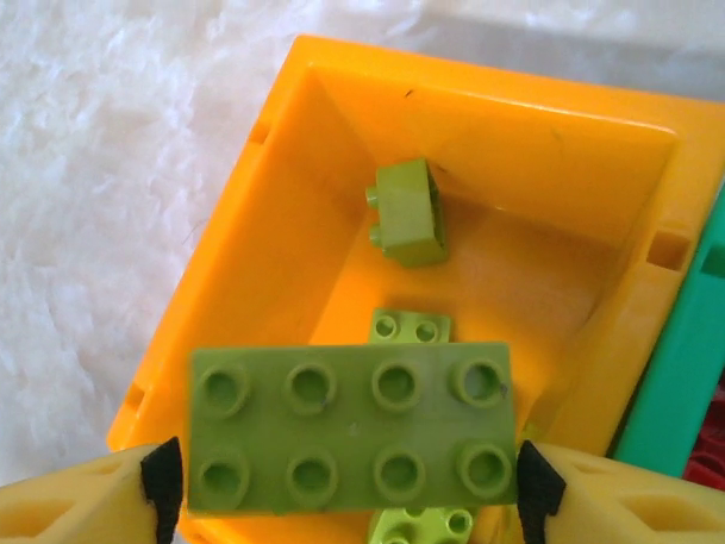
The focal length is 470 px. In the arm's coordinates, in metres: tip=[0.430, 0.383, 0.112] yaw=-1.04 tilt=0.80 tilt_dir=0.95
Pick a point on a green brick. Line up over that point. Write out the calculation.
Green brick: at (350, 429)
Going straight down, the gripper lands at: (347, 467)
Gap right in the picture ≈ 0.004 m
Gap up in the picture ≈ 0.007 m
Picture right, in the arm's axes = (cos(yaw), sin(yaw)) = (cos(-1.04), sin(-1.04)) = (0.506, -0.862)
Picture up, in the arm's axes = (-sin(yaw), cos(yaw)) = (0.862, 0.506)
Move = gap right * picture right + gap up * picture up = 0.004 * (0.506, -0.862) + 0.007 * (0.862, 0.506) = (0.008, 0.000) m
Target = tip + move = (0.430, 0.383) + (0.008, 0.000) = (0.438, 0.383) m
Length of the move = sqrt(0.008^2 + 0.000^2) = 0.008 m
Already lined up (within 0.02 m)? 0.008 < 0.02, so yes
